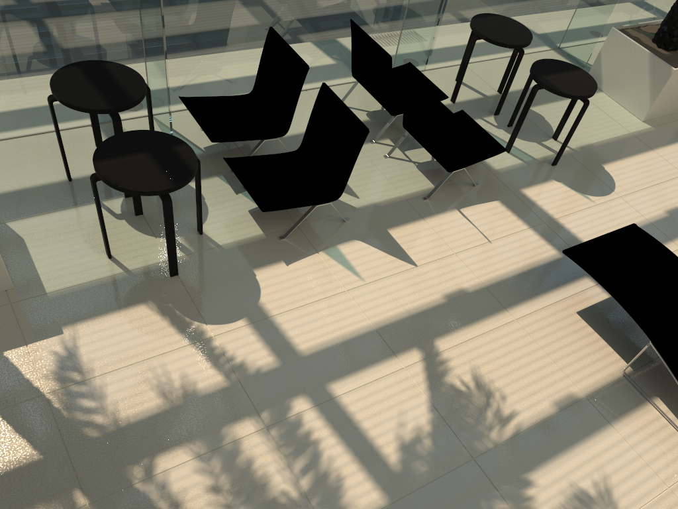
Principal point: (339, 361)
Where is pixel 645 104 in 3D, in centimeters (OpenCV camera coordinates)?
(369, -310, 695)

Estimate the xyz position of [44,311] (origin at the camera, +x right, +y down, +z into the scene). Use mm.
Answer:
(-2047, -353, 4006)

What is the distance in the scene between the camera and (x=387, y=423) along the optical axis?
12.9ft

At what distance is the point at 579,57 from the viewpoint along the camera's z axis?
7663mm

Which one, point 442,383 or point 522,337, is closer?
point 442,383

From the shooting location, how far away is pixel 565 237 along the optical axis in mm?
5449

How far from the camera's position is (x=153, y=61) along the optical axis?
16.1 feet

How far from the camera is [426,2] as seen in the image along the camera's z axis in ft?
19.2

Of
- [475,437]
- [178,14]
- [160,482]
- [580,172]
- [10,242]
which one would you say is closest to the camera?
[160,482]

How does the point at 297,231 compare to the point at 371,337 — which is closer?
the point at 371,337

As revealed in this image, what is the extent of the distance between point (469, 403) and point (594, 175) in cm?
354

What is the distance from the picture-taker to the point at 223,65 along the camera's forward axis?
551 centimetres

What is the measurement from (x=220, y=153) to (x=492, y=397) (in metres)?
3.32

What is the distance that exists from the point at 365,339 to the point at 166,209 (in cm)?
167

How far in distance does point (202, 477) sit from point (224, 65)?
4.08 metres

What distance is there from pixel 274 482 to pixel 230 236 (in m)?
2.18

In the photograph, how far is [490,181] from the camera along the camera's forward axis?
578cm

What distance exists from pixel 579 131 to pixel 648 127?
104 centimetres

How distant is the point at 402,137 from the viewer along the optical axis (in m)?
5.66

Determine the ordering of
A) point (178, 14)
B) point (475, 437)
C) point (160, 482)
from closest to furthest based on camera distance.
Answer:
point (160, 482), point (475, 437), point (178, 14)

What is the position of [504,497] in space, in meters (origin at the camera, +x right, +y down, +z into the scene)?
(1.07, 0.88, 3.74)

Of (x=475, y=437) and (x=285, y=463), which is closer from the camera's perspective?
(x=285, y=463)

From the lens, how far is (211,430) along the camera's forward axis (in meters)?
3.68
